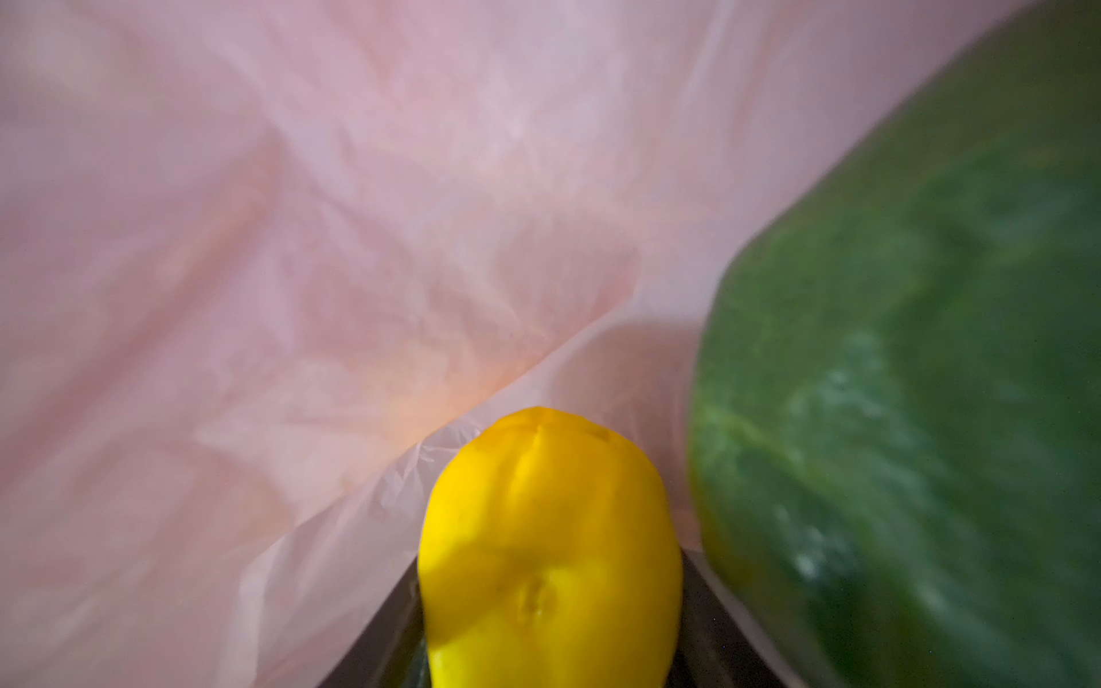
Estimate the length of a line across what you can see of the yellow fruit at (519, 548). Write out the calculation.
True span: about 5.3 cm
Edge pixels: (420, 548), (678, 548)
Apparent span = 678 - 420 = 258 px
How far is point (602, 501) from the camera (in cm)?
7.5
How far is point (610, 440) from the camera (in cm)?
8.6
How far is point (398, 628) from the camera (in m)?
0.072
